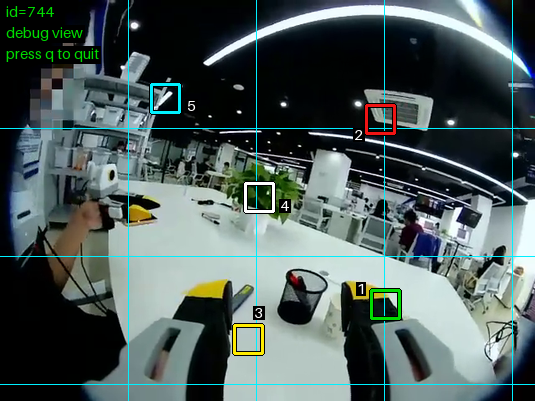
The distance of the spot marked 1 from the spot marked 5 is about 17 feet.
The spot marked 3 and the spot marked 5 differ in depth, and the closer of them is the spot marked 3.
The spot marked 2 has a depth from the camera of 8 feet.
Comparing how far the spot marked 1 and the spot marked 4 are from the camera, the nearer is the spot marked 1.
